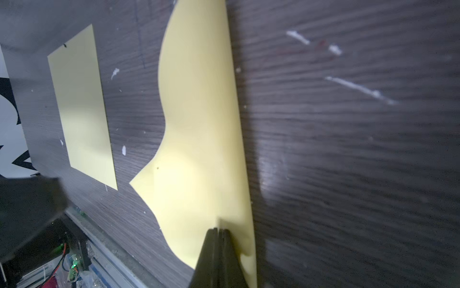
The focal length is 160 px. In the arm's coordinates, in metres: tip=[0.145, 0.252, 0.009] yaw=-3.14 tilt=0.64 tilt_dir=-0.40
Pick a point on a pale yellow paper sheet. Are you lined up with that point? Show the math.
Pale yellow paper sheet: pixel (190, 184)
Where the gripper would land if it went straight down: (224, 236)
Gap right in the picture ≈ -0.024 m
Gap up in the picture ≈ 0.026 m
Picture right, in the arm's axes = (cos(yaw), sin(yaw)) = (cos(-3.14), sin(-3.14)) = (-1.000, -0.002)
Picture up, in the arm's axes = (-sin(yaw), cos(yaw)) = (0.002, -1.000)
Move = gap right × picture right + gap up × picture up = -0.024 × (-1.000, -0.002) + 0.026 × (0.002, -1.000) = (0.024, -0.026) m
Target = tip + move = (0.145, 0.252) + (0.024, -0.026) = (0.169, 0.226) m
Length of the move = √(0.024² + (-0.026)²) = 0.035 m
Lined up (within 0.02 m)? 0.035 ≥ 0.02, so no
